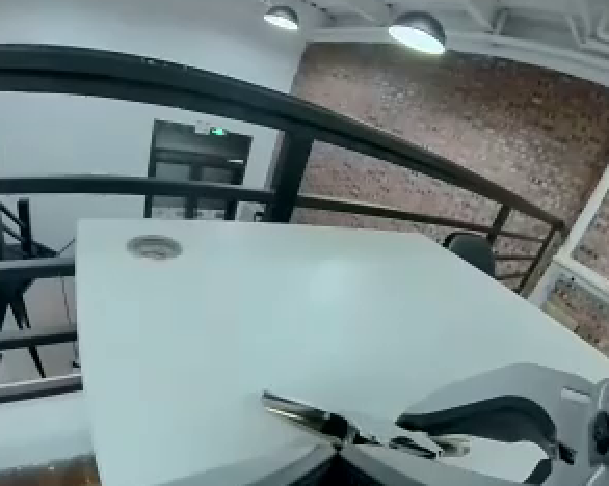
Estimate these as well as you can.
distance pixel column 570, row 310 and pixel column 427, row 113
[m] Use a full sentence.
The vector from pixel column 570, row 310 to pixel column 427, row 113 has a length of 2.89 meters.
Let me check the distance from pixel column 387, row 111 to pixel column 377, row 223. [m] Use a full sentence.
The real-world distance between pixel column 387, row 111 and pixel column 377, row 223 is approximately 1.67 meters.
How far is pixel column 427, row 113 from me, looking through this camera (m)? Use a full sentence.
Looking through the camera, pixel column 427, row 113 is about 3.81 meters away.
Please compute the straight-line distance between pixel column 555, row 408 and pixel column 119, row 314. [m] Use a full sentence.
From pixel column 555, row 408 to pixel column 119, row 314 it is 0.33 meters.
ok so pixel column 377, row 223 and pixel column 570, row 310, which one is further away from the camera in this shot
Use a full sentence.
Depth comparison of pixel column 377, row 223 and pixel column 570, row 310: the farther is pixel column 377, row 223.
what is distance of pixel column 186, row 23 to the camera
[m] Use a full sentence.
Pixel column 186, row 23 has a depth from the camera of 4.50 meters.
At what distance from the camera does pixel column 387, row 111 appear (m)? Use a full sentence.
In this image, the depth of pixel column 387, row 111 is roughly 4.32 meters.
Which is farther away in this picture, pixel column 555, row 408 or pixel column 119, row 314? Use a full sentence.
Of pixel column 555, row 408 and pixel column 119, row 314, the one farther from the camera is pixel column 119, row 314.
